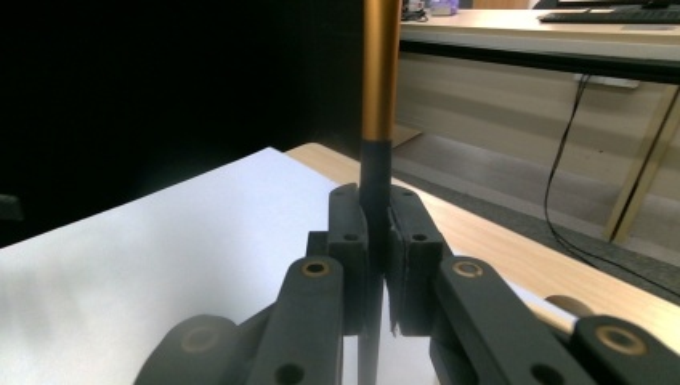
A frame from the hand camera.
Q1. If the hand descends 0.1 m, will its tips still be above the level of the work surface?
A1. yes

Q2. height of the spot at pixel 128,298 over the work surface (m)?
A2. 0.05 m

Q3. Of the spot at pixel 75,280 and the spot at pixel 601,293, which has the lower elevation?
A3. the spot at pixel 601,293

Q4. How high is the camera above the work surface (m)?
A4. 0.34 m

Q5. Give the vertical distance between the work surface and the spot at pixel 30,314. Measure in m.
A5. 0.06 m

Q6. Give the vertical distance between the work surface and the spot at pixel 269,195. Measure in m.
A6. 0.03 m

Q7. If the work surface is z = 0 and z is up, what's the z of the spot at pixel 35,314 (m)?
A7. 0.06 m

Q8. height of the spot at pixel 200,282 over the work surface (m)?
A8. 0.04 m

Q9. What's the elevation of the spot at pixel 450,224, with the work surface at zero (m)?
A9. 0.00 m

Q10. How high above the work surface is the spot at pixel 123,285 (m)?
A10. 0.05 m

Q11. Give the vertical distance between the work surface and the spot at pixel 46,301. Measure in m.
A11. 0.06 m

